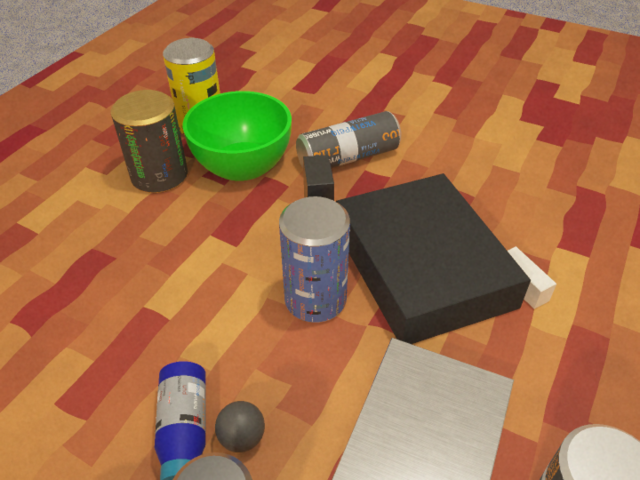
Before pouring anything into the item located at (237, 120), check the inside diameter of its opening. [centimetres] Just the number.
12.8

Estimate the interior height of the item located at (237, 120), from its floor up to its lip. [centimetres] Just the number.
6.3

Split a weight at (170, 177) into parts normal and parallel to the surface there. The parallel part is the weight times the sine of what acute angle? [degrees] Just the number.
90

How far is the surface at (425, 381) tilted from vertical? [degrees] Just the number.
90

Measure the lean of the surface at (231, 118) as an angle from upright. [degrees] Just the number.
23

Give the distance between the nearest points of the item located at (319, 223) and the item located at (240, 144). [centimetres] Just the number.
15.8

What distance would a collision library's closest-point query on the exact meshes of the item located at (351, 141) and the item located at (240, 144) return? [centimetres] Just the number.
0.9

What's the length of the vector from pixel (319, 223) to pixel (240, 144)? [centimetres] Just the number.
32.5

